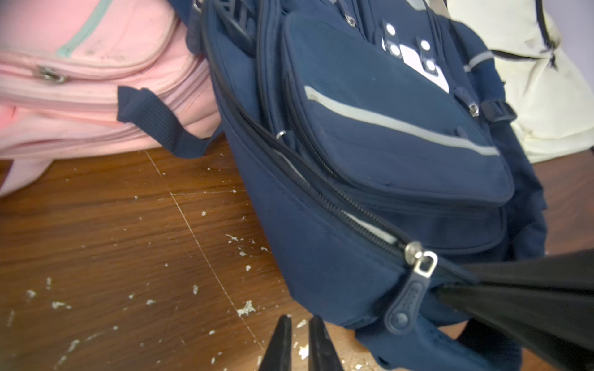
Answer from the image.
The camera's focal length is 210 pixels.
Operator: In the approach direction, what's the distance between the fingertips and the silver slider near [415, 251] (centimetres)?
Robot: 1.6
